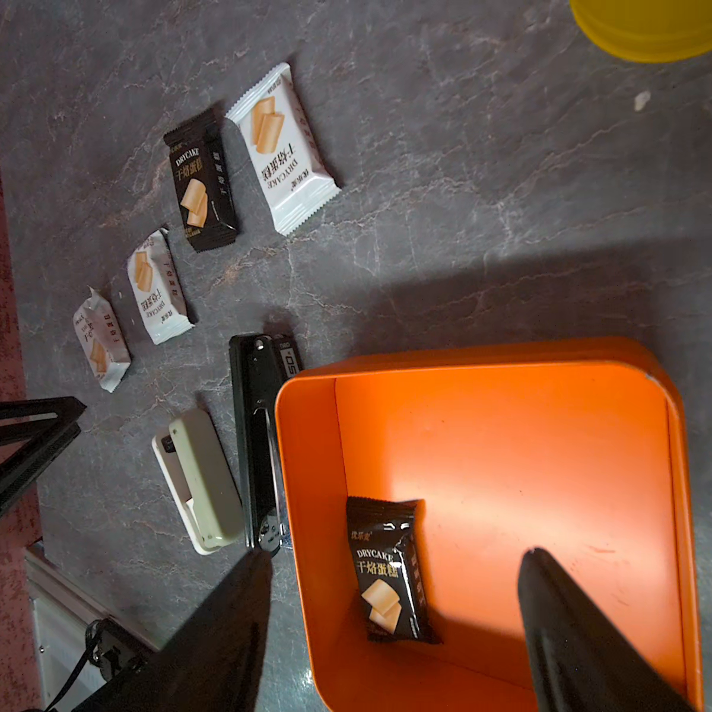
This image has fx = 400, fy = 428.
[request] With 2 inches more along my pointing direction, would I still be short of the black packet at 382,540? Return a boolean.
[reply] True
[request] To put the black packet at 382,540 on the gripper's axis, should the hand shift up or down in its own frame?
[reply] down
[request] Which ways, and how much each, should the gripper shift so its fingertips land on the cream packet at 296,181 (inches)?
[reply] 2.4 to the left / 2.5 up / 8.0 forward
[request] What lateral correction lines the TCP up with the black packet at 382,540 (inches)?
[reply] 0.2 to the left
